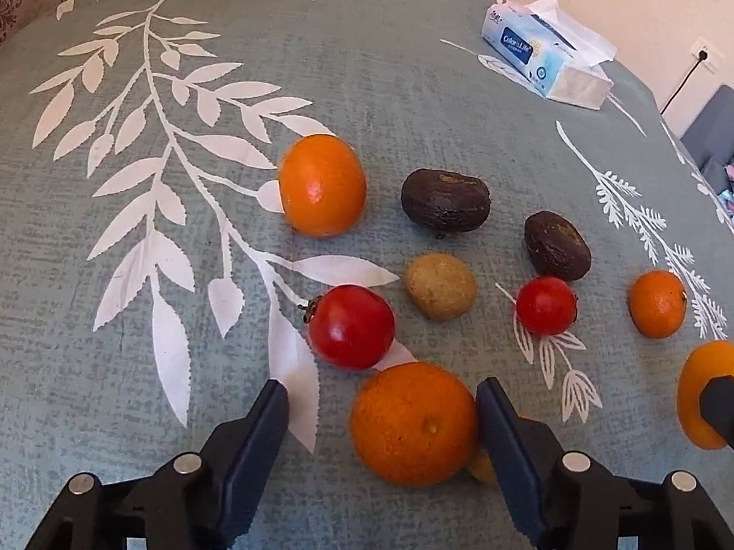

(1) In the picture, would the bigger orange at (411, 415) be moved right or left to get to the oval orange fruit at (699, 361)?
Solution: Right
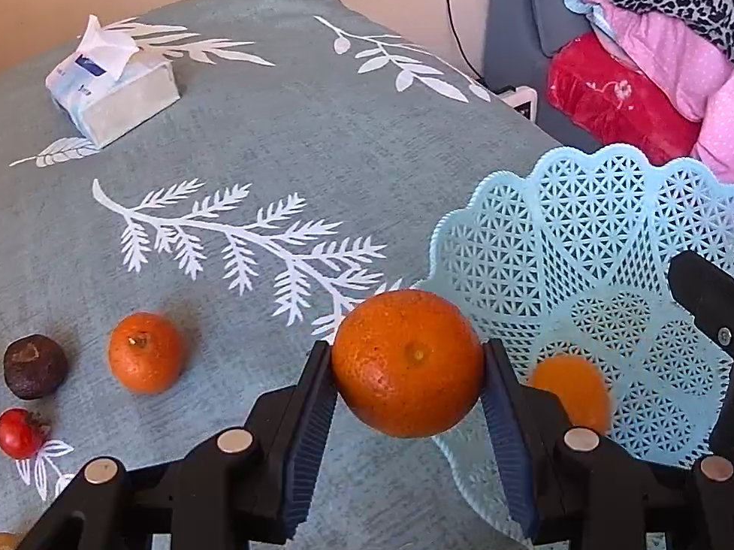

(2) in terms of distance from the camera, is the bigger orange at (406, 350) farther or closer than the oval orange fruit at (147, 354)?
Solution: Closer
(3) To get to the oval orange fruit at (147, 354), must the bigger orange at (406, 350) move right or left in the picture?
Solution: Left
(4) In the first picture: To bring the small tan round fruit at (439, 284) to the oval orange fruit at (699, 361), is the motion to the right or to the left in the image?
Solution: Right
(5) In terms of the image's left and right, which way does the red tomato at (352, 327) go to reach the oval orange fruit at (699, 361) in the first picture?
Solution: Right
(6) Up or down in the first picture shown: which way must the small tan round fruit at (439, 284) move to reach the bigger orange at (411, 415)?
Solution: Down
